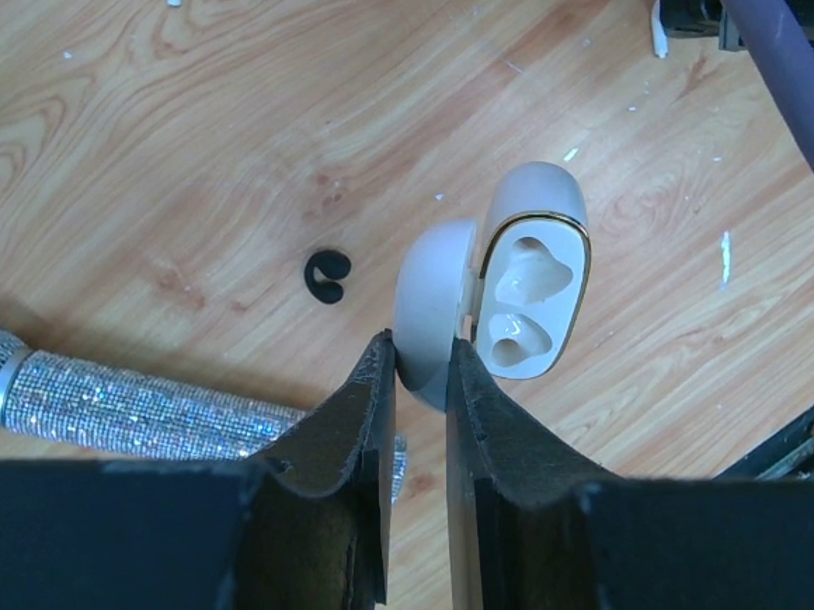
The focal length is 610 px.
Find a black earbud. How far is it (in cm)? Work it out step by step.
Pixel: (329, 262)
Opposite edges: (318, 298), (333, 250)
Size in pixels = sqrt((333 - 318)^2 + (298 - 250)^2) = 50 px
Actual size: about 2.5 cm
Distance = focal length * actual size / size in pixels = 610 * 2.5 / 50 = 30.5 cm
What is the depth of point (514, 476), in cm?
7.1
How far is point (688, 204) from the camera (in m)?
0.320
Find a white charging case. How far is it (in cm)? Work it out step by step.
Pixel: (519, 293)
Opposite edges: (395, 319), (589, 249)
Size in pixels = sqrt((589 - 395)^2 + (319 - 249)^2) = 206 px
Actual size: about 4.3 cm
Distance = focal length * actual size / size in pixels = 610 * 4.3 / 206 = 12.7 cm
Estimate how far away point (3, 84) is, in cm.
27.5
